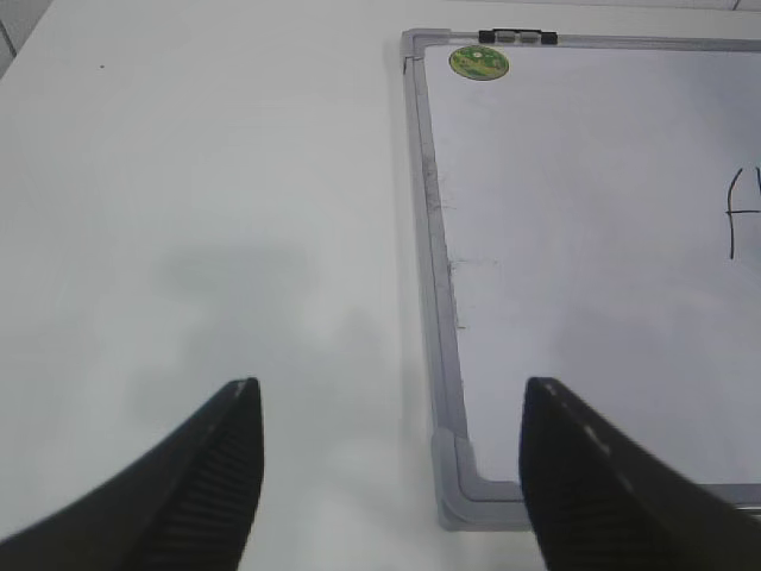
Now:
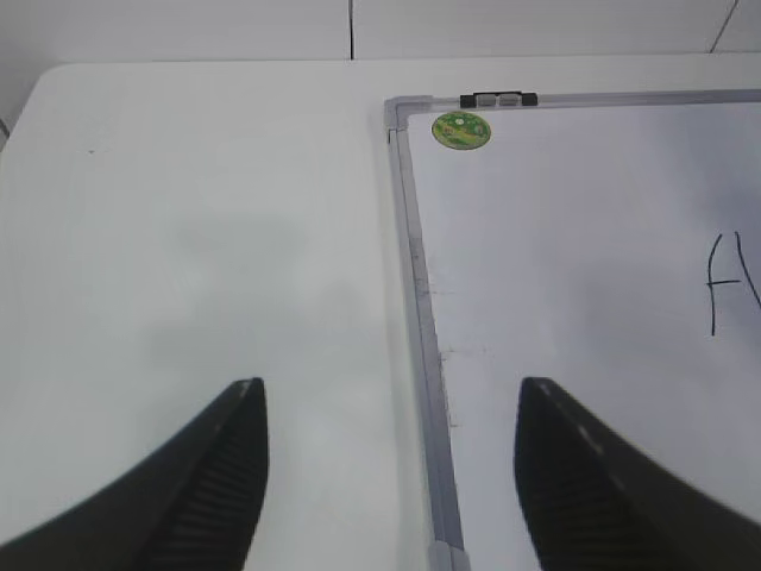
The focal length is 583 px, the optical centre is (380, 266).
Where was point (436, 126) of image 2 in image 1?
[454, 58]
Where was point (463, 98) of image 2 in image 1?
[481, 33]
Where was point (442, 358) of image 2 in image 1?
[452, 267]
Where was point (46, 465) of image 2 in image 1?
[42, 343]
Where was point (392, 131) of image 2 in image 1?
[409, 59]
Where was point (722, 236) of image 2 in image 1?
[742, 170]
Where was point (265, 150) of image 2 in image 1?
[279, 72]
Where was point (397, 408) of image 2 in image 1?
[404, 311]
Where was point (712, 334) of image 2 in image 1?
[731, 258]
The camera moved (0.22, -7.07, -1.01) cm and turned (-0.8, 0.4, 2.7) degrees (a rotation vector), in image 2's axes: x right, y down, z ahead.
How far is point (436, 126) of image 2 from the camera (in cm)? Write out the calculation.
Same point in image 1: (454, 58)
Lens distortion: small
Corrected for the turn = (454, 58) rotated by (0.8, -0.4, -2.7) degrees = (440, 46)
Parallax in y = 46 - 126 = -80 px
Pixels from centre = 46 - 266 = -220 px
Depth = (focal length * move down - pixels from centre * move ahead) / parallax = (583 * (-7.07) - (-220) * (-1.01)) / (-80) = (-4121.81 - 222.2) / (-80) = -4344.01 / (-80) = 54.3 cm
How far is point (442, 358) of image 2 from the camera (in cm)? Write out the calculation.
Same point in image 1: (452, 267)
Lens distortion: small
Corrected for the turn = (452, 267) rotated by (0.8, -0.4, -2.7) degrees = (448, 256)
Parallax in y = 256 - 358 = -102 px
Pixels from centre = 256 - 266 = -10 px
Depth = (focal length * move down - pixels from centre * move ahead) / parallax = (583 * (-7.07) - (-10) * (-1.01)) / (-102) = (-4121.81 - 10.1) / (-102) = -4131.91 / (-102) = 40.5 cm
